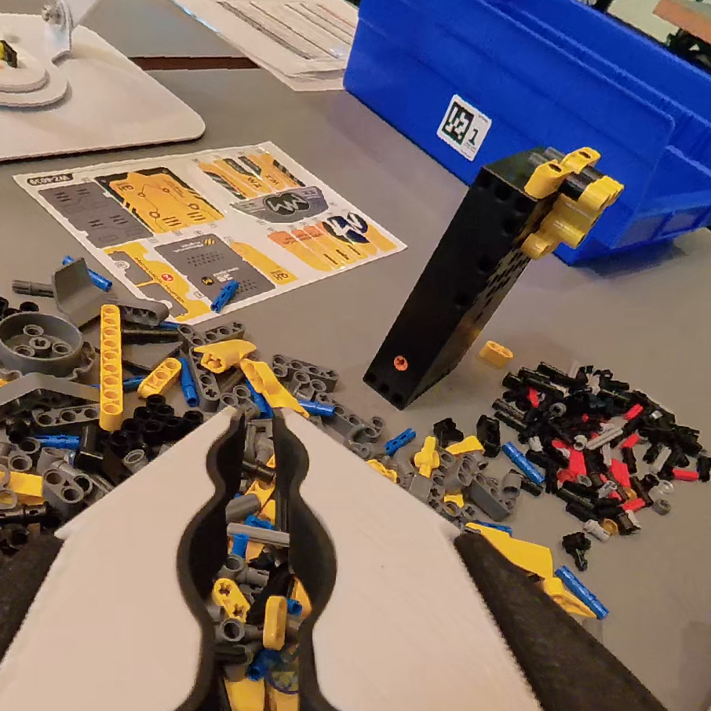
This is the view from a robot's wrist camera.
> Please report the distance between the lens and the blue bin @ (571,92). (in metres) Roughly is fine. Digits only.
0.47
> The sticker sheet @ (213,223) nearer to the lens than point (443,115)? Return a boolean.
True
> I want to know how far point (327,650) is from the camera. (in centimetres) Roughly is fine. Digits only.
7
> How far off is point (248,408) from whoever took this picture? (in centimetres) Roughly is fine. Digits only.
25
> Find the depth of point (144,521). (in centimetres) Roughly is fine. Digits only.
9
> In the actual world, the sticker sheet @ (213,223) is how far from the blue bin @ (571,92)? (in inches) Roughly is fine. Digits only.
10
